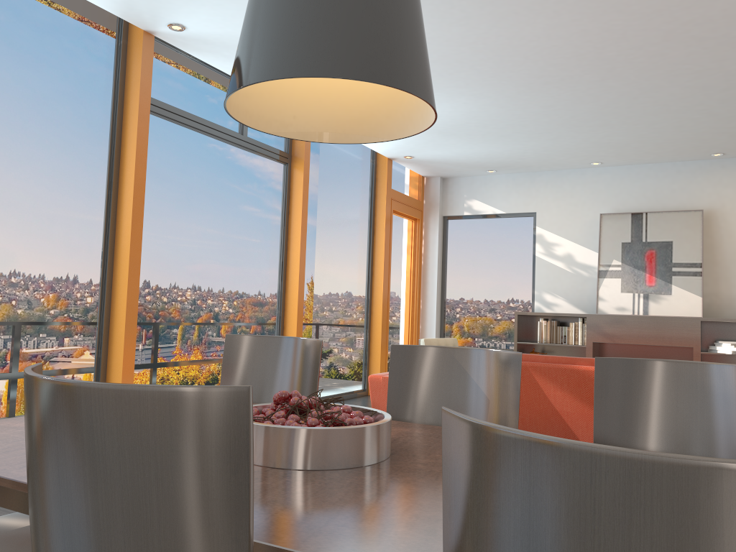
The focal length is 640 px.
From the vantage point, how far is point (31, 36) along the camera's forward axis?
4.23 metres

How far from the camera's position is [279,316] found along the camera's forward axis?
6649 mm

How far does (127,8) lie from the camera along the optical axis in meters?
4.48

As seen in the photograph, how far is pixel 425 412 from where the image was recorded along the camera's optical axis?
7.46ft

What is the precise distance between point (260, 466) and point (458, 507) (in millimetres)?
864

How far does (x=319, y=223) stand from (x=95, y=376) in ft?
10.9

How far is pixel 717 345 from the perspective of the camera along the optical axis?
728 centimetres

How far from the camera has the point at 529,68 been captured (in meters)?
5.29

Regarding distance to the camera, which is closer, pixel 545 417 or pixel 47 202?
pixel 545 417

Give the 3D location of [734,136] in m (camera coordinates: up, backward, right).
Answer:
(1.46, -6.95, 3.99)

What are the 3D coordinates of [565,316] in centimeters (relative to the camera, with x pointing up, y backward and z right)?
(-62, -850, 263)

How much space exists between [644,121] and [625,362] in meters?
5.34

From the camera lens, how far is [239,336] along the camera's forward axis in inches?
105

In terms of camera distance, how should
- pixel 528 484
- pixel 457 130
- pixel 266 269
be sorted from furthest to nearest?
pixel 457 130
pixel 266 269
pixel 528 484

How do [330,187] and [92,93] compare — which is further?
[330,187]

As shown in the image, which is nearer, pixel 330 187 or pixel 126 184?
pixel 126 184

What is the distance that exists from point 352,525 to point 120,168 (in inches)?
171

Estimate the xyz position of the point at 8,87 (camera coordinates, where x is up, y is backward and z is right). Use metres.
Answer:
(1.18, -4.09, -2.31)

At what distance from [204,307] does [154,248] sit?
780 millimetres

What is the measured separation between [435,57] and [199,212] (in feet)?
7.90

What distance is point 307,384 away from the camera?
2.51 metres

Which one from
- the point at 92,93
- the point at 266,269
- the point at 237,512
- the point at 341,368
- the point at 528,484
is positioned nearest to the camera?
the point at 528,484

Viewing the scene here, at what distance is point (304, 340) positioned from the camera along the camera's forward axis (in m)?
2.60
